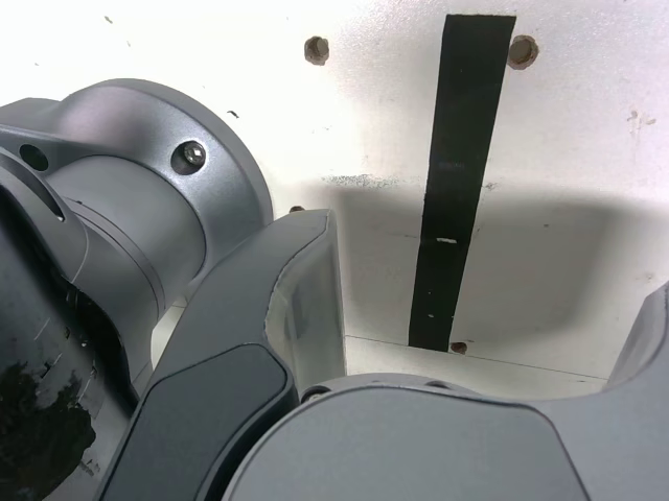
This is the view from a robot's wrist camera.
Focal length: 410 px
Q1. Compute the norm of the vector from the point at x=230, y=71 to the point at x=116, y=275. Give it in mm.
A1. Roughly 81mm.

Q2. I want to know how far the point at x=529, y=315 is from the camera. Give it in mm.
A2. Roughly 181mm.

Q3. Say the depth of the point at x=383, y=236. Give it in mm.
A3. Roughly 174mm.

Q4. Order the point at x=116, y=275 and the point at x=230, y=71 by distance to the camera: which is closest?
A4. The point at x=116, y=275.

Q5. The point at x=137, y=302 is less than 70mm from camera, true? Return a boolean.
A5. False

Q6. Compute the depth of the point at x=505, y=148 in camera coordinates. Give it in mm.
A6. Roughly 140mm.

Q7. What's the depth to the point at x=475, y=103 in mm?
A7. Roughly 134mm.

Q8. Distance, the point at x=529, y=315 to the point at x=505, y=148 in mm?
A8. Roughly 81mm.

